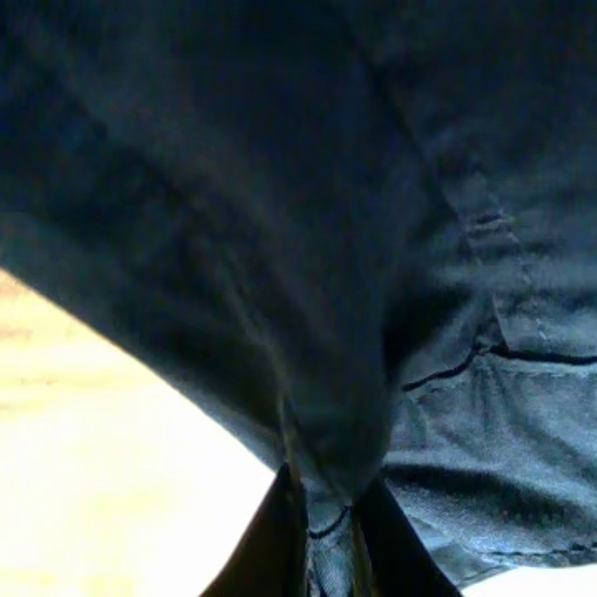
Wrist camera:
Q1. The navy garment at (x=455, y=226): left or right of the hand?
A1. Right, judging by the image.

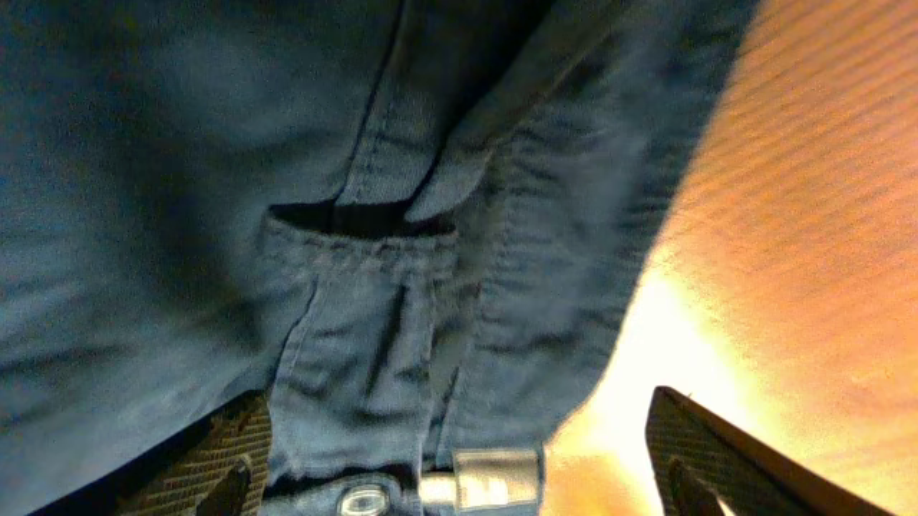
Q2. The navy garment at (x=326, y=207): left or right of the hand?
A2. Left, judging by the image.

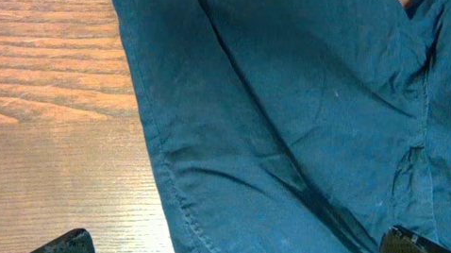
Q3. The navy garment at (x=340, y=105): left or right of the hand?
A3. Right, judging by the image.

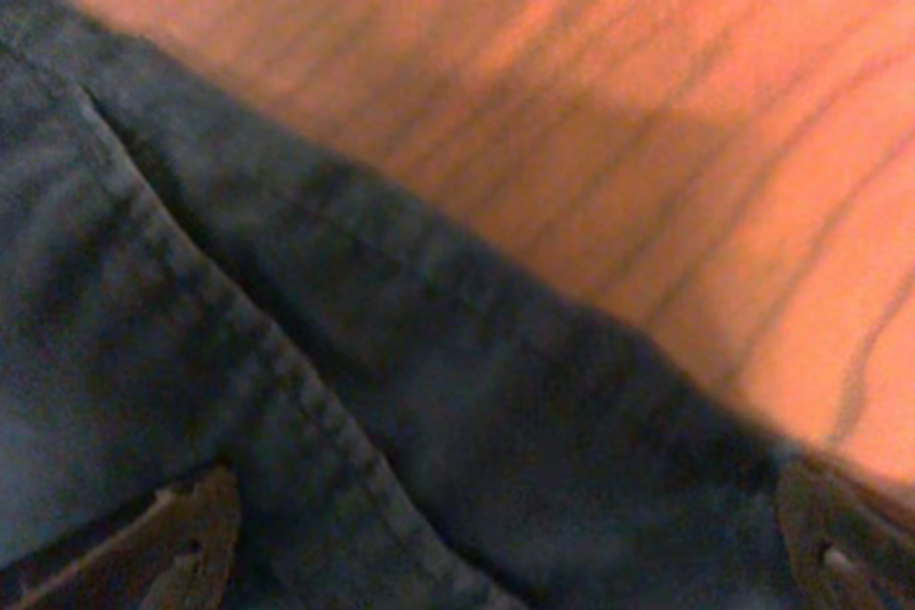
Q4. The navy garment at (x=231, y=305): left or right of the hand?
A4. Left, judging by the image.

